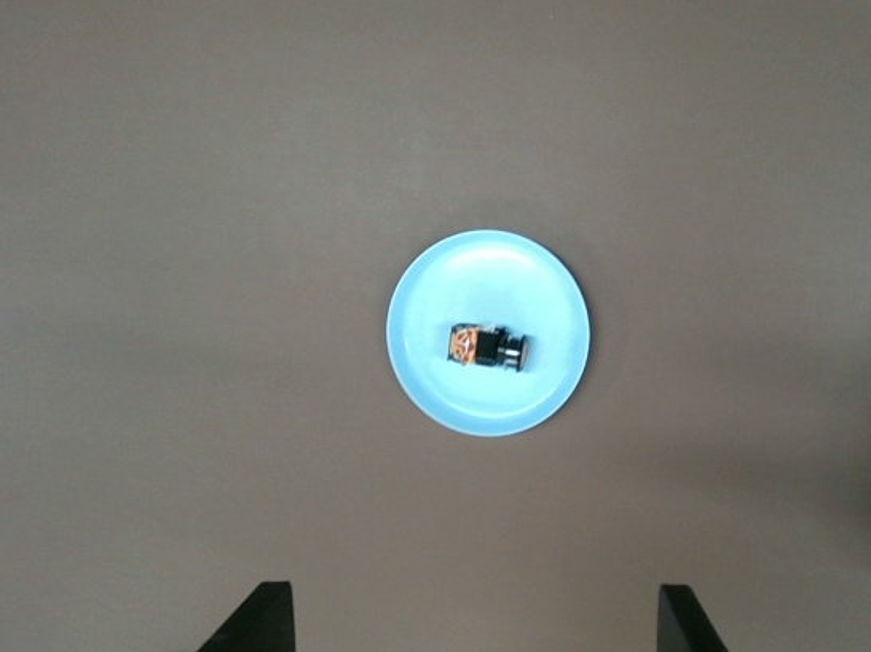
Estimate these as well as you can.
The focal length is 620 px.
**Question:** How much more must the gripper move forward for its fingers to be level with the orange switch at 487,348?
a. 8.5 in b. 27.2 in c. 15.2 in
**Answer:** c. 15.2 in

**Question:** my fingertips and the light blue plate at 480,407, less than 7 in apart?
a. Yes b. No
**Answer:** b. No

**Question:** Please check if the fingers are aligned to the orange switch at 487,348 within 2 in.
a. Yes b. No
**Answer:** b. No

